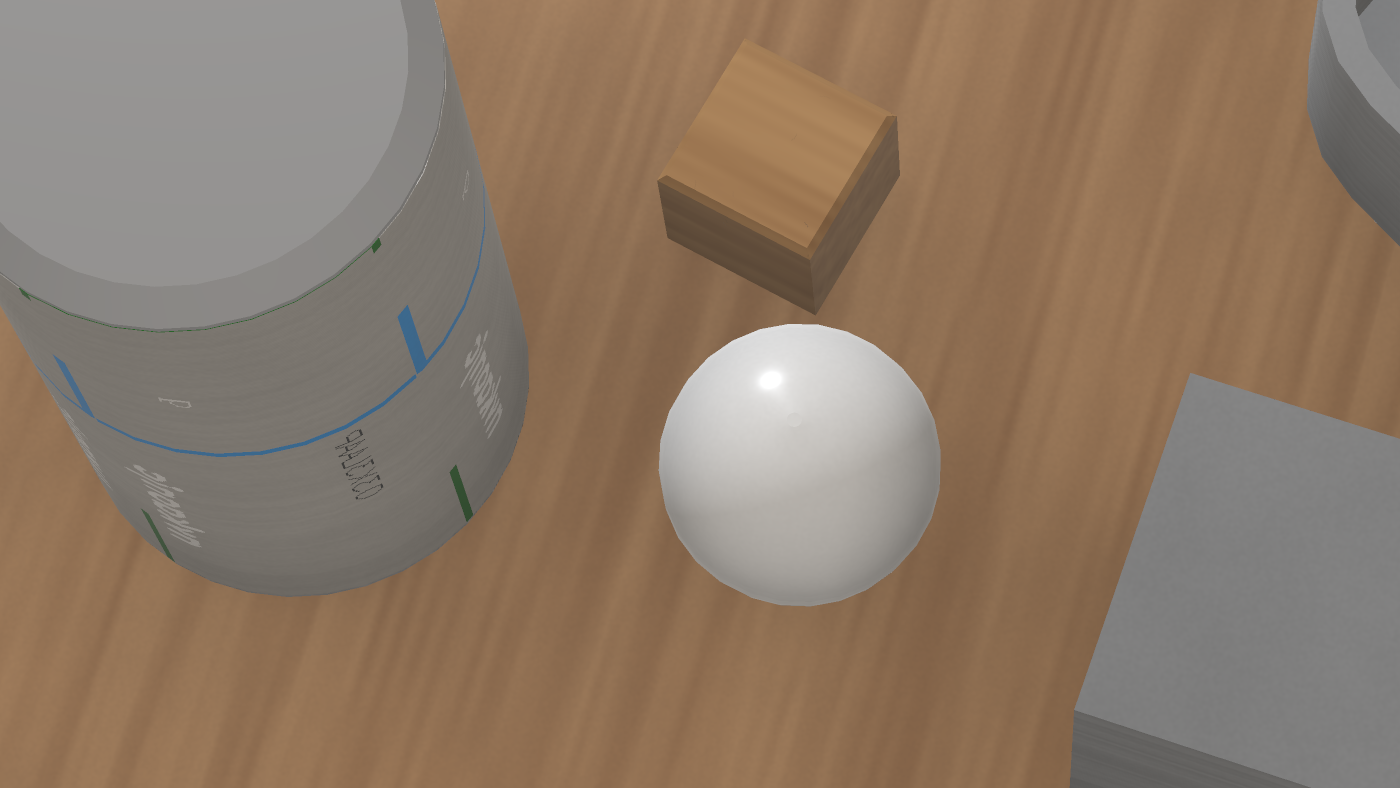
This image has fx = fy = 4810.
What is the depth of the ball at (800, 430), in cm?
66.8
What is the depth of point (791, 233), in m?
0.684
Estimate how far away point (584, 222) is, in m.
0.714
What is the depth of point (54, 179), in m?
0.589
